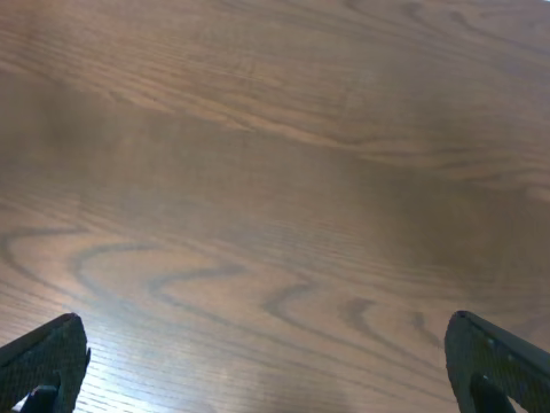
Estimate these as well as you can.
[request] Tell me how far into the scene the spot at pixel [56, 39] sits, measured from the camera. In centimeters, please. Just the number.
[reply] 51.7
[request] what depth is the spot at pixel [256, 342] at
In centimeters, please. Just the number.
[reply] 41.7
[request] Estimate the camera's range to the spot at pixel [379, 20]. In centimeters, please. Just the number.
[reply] 56.8
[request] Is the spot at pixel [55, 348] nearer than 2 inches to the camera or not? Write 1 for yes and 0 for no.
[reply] 0
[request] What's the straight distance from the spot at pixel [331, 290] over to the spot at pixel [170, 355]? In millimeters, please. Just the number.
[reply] 197
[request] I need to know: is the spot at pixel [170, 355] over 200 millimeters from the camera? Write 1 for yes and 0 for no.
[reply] 1
